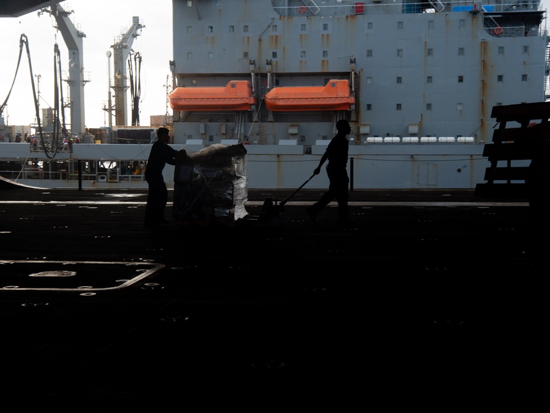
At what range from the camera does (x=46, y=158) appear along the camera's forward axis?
89.2 ft

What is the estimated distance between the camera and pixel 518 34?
91.2 ft

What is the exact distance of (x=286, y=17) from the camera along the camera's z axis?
27089mm

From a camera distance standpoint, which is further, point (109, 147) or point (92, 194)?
point (109, 147)

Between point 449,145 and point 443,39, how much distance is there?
5.54m

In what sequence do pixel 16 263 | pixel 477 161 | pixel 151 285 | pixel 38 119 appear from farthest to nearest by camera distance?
pixel 477 161, pixel 38 119, pixel 16 263, pixel 151 285

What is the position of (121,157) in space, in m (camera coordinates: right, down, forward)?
(-7.67, -2.44, 27.46)

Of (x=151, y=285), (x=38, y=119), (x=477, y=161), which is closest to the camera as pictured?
(x=151, y=285)

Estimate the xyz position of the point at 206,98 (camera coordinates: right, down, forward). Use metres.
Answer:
(-3.33, -5.24, 26.67)

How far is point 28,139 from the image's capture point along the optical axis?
3084cm

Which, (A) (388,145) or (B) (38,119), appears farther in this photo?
(A) (388,145)

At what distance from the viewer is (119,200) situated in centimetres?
1315

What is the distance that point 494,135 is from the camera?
293 inches

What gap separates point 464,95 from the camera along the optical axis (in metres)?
26.6

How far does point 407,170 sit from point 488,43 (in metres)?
7.56

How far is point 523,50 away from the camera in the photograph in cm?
2632

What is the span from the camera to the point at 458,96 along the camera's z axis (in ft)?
87.5

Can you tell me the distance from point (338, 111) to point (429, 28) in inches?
230

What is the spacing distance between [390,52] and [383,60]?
459 millimetres

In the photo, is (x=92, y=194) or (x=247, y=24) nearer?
(x=92, y=194)

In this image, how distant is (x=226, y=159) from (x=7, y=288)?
4.35 m

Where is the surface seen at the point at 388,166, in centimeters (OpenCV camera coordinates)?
(514, -180, 2513)

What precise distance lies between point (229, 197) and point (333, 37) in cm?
2116
